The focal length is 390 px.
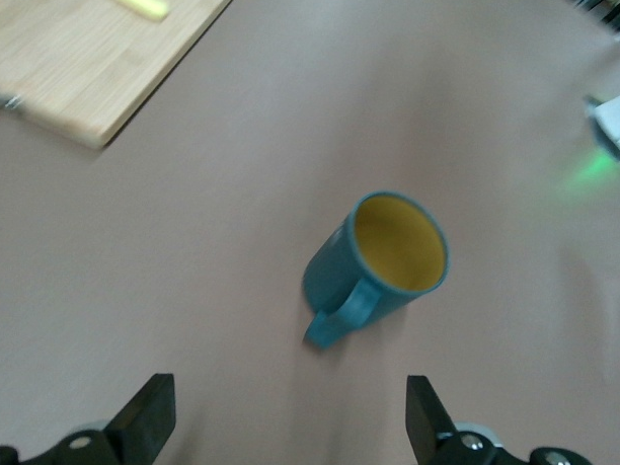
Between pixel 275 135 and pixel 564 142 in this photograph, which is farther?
pixel 564 142

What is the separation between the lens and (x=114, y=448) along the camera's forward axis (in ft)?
0.366

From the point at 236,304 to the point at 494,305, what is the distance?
267 mm

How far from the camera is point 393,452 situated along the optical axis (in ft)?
0.940

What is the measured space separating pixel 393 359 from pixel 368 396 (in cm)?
4.0

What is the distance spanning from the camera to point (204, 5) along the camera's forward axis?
425mm

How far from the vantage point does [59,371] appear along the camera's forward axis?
0.235 m

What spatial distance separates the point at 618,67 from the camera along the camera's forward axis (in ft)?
3.152

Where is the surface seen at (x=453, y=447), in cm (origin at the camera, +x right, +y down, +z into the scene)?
(3.8, 5.7, 10.2)

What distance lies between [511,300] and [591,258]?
19.1cm

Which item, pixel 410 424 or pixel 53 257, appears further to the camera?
pixel 53 257

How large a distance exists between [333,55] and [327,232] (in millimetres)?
270

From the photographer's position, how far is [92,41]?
34.2 cm

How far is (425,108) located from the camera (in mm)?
530

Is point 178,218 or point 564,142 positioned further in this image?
point 564,142

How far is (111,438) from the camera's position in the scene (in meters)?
0.113

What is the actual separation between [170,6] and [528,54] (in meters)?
0.699

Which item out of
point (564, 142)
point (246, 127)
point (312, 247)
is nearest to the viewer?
point (312, 247)

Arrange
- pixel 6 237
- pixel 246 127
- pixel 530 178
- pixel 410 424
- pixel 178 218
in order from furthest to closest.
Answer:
pixel 530 178 → pixel 246 127 → pixel 178 218 → pixel 6 237 → pixel 410 424

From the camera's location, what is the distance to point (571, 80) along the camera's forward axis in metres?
0.798

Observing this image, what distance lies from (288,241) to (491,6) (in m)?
0.797

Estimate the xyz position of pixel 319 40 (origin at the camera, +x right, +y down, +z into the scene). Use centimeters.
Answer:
(1.3, -25.0, 50.9)

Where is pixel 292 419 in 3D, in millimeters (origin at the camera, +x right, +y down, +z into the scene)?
(-12, 130, 271)
